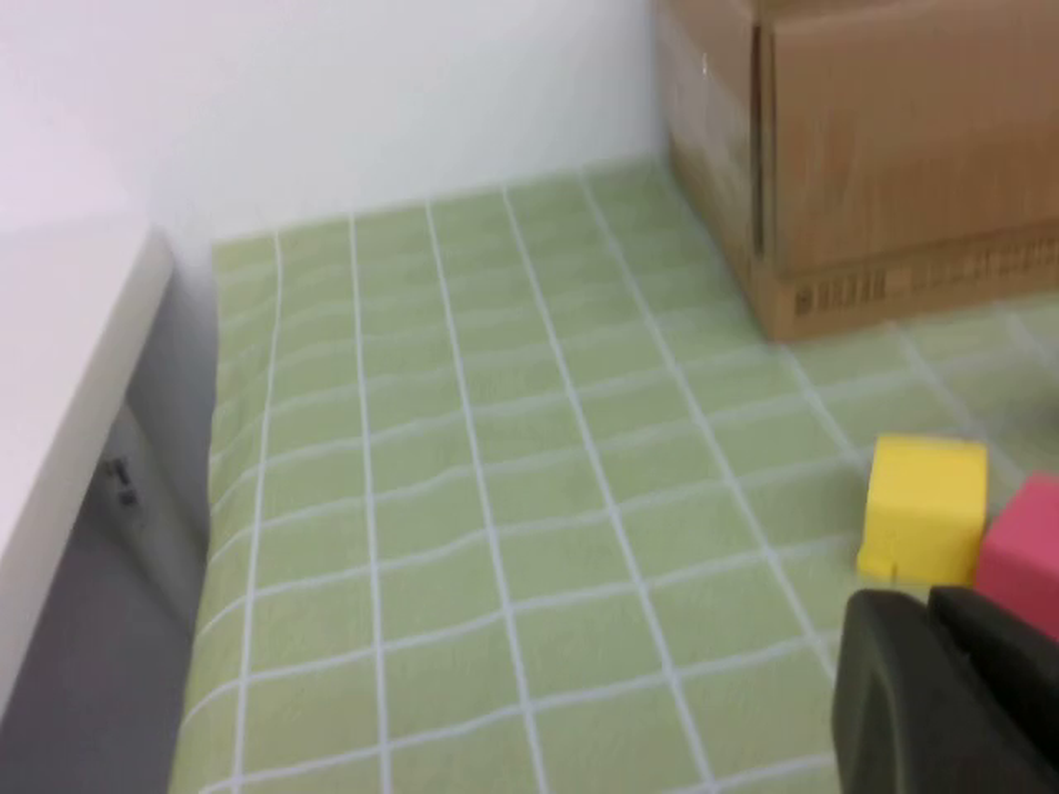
Lengthwise, the yellow cube at pixel x=924, y=513 comes in at around 1.9 inches.
The pink block at pixel x=1016, y=574 lies at roughly 11.9 inches from the camera.
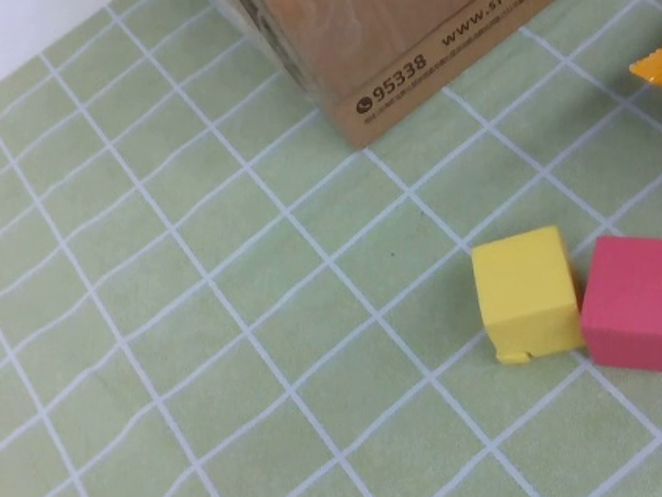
The pink block at pixel x=642, y=290 lies at roughly 13.1 inches from the camera.
